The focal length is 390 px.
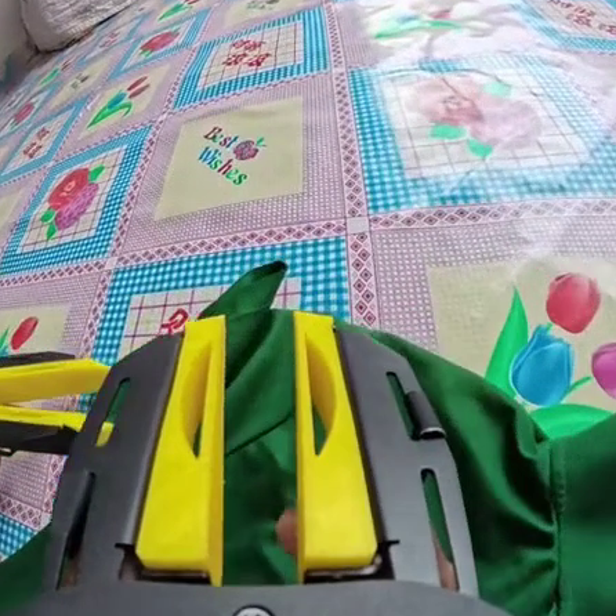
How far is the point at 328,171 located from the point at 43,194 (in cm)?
45.3

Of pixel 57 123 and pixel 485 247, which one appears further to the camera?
pixel 57 123

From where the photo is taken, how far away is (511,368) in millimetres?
211

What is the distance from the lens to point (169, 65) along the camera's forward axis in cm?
60.0

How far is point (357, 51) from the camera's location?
1.442 feet

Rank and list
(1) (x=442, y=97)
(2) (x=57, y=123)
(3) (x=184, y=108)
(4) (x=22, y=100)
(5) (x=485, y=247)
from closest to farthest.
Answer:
(5) (x=485, y=247) < (1) (x=442, y=97) < (3) (x=184, y=108) < (2) (x=57, y=123) < (4) (x=22, y=100)

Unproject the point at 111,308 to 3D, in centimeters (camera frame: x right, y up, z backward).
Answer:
(-17.8, 0.1, -32.2)

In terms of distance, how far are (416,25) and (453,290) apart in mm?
424

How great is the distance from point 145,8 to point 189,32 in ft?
1.943

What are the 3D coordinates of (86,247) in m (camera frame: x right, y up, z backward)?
(-0.245, 0.070, -0.384)

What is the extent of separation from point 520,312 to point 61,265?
0.444 m

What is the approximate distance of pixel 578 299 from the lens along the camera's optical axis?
219 millimetres

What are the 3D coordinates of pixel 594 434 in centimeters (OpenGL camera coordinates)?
(13.9, -5.7, -15.2)

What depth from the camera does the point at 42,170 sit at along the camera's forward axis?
1.794 ft

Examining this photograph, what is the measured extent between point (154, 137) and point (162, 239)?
20.8cm

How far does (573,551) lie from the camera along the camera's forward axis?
135 millimetres

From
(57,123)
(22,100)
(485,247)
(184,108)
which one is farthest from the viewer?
(22,100)

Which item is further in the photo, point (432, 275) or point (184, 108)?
point (184, 108)

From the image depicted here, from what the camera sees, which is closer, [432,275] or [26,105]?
[432,275]

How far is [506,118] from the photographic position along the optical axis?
12.34 inches

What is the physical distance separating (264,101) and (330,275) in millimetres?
279

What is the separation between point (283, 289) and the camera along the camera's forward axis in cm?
28.1

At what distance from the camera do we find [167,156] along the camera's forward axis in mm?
425
